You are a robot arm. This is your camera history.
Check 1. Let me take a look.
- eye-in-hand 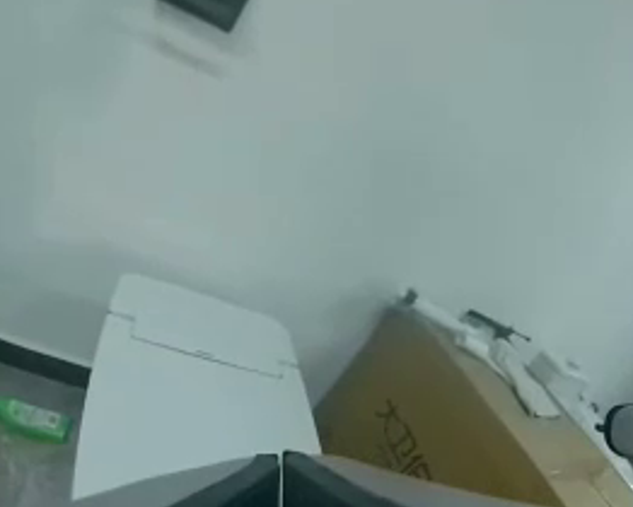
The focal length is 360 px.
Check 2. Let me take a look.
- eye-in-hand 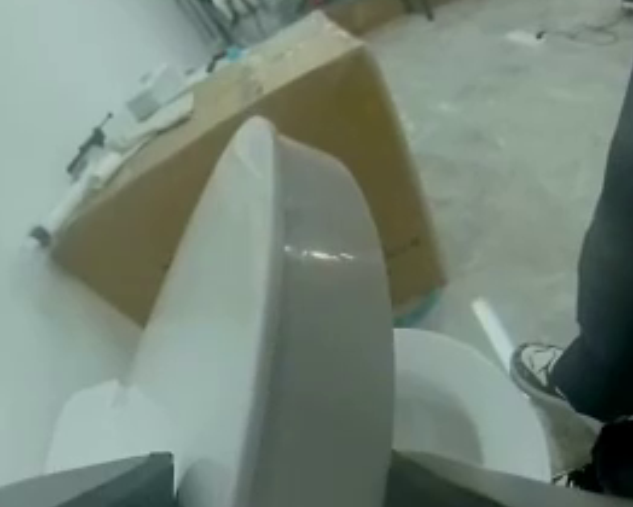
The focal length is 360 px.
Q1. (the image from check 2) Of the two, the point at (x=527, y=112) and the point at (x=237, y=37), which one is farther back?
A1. Looks like the point at (x=237, y=37).

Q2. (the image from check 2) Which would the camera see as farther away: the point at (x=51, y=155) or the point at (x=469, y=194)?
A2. Looks like the point at (x=469, y=194).

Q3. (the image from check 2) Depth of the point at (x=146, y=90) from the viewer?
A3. That's 1.168 metres.

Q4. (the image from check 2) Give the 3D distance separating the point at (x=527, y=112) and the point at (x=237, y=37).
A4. Around 3.040 metres, point to point.

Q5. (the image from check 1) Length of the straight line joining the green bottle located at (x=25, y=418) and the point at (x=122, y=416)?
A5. Best guess: 0.560 metres.

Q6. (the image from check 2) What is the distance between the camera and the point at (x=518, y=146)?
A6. About 1.226 metres from the camera.

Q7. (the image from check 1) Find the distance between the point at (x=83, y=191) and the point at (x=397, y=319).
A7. 0.895 metres or so.

